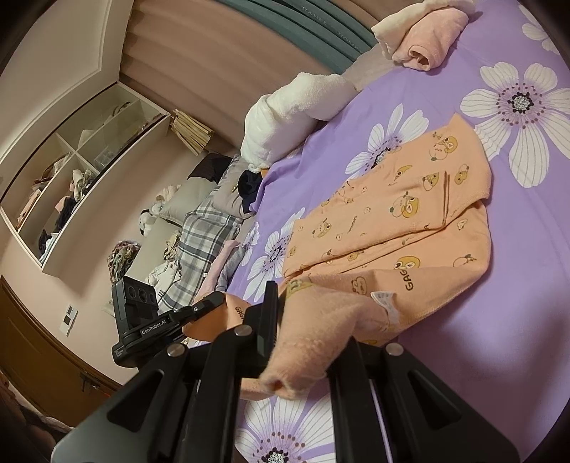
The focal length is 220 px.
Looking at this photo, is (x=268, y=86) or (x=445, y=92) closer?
(x=445, y=92)

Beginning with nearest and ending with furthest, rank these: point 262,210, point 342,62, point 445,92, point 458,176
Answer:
point 458,176
point 445,92
point 262,210
point 342,62

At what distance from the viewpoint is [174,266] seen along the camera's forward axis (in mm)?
975

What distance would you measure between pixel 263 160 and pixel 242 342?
0.734 m

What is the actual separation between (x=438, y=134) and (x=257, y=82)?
137.9 cm

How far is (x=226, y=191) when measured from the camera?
1.135 metres

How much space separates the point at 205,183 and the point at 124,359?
1456mm

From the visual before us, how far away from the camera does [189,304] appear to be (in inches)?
35.48

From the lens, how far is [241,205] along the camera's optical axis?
1.105 m

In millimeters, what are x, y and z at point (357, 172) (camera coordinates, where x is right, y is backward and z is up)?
(149, -422, 125)

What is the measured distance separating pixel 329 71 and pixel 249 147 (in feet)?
2.712

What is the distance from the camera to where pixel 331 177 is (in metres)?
0.520

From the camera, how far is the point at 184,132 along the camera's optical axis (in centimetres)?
160.4

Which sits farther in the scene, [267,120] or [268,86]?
[268,86]

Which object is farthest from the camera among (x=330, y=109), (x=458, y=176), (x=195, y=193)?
(x=195, y=193)

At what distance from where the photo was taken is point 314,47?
2.951ft

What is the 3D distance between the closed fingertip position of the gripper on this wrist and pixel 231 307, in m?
0.152

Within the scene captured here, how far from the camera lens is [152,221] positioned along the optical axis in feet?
4.574

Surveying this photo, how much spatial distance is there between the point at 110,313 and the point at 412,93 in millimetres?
1850

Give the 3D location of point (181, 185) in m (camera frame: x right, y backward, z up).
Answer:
(-0.804, -1.526, 0.364)

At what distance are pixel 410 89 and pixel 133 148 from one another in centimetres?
176.7

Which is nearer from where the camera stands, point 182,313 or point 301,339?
point 301,339

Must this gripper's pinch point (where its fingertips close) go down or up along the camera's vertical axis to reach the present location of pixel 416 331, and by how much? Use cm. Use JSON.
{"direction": "down", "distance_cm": 4.7}

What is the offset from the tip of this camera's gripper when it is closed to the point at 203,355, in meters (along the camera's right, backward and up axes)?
(-0.032, 0.062, -0.009)

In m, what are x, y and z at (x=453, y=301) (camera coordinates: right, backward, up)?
(0.136, -0.132, -0.056)

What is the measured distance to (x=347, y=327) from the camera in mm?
71

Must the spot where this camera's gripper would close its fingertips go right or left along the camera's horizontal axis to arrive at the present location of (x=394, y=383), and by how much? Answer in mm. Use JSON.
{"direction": "right", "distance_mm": 32}
